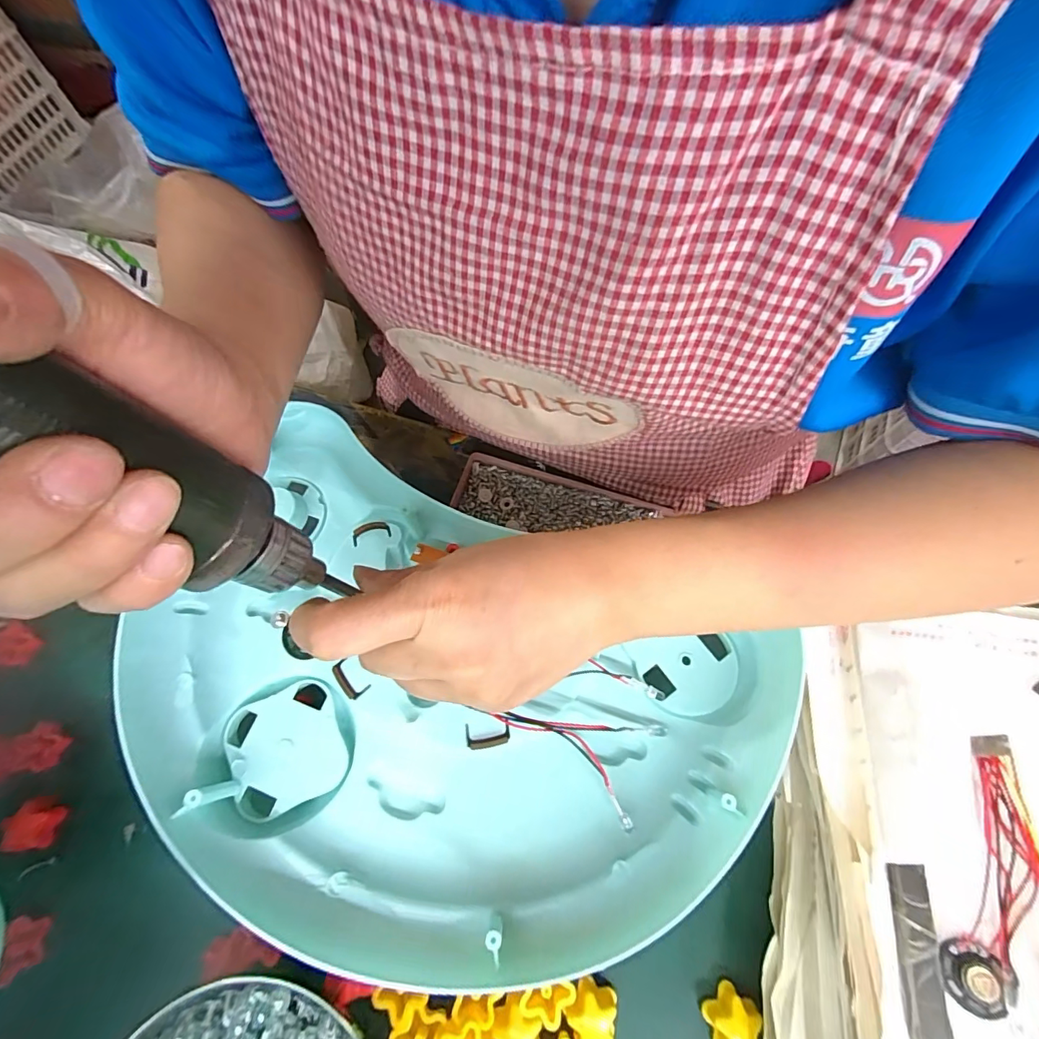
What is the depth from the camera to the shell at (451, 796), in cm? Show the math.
Edges: (117, 618), (708, 896)
Physical size parallel to the image plane ~ 32.4 cm
Size in pixels = sqrt((708 - 117)**2 + (896 - 618)**2) = 653 px
Focal length ~ 470 px
Distance = focal length * physical size / size in pixels = 470 * 32.4 / 653 = 23.3 cm
